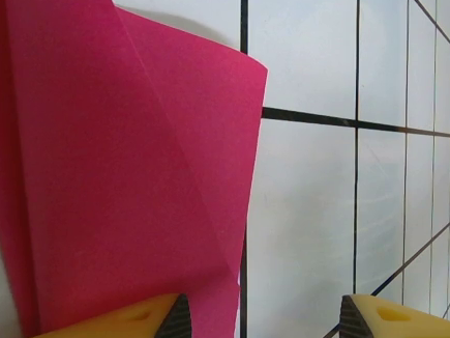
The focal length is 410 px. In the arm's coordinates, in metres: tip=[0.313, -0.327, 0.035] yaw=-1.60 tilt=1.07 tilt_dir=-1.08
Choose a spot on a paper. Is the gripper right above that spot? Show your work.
Paper: at (128, 135)
Going straight down, the gripper lands at: (196, 296)
Gap right in the image ~ -0.021 m
Gap up in the image ~ 0.040 m
Image right, in the arm's axes = (cos(yaw), sin(yaw)) = (cos(-1.60), sin(-1.60)) = (-0.029, -1.000)
Image up, in the arm's axes = (-sin(yaw), cos(yaw)) = (1.000, -0.029)
Move = gap right * image right + gap up * image up = -0.021 * (-0.029, -1.000) + 0.040 * (1.000, -0.029) = (0.041, 0.020) m
New position = tip + move = (0.313, -0.327) + (0.041, 0.020) = (0.354, -0.307) m
Length of the move = sqrt(0.041**2 + 0.020**2) = 0.046 m
Lined up (within 0.02 m)? 0.046 >= 0.02, so no
